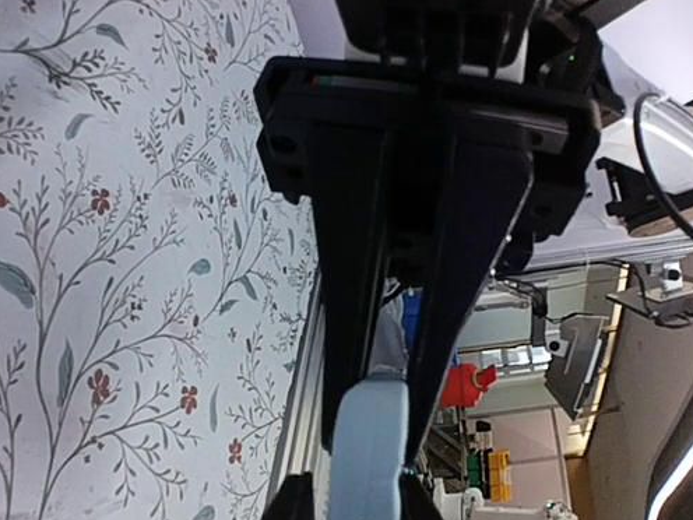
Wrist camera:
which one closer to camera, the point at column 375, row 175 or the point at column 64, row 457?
The point at column 375, row 175 is closer to the camera.
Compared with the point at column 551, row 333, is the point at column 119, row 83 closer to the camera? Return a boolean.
True
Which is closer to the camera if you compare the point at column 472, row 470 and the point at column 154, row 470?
The point at column 154, row 470.
